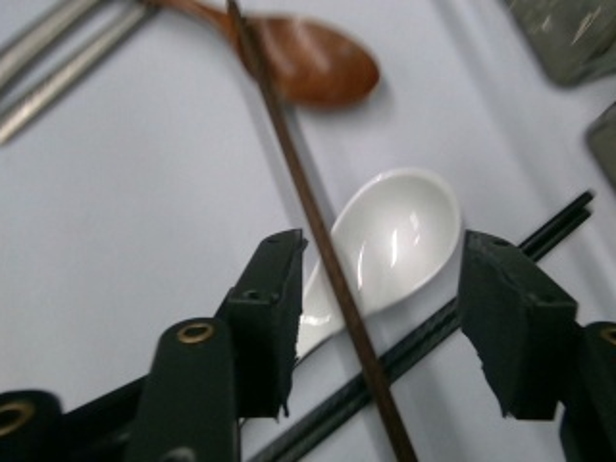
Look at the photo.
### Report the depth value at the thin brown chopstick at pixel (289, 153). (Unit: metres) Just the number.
0.178

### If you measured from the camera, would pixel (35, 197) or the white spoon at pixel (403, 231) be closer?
white spoon at pixel (403, 231)

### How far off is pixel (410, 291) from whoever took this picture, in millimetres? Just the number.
149

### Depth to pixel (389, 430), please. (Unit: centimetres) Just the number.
14.6

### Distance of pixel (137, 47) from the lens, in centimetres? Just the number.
20.2

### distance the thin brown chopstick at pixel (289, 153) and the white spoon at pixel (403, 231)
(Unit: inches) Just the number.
2.3

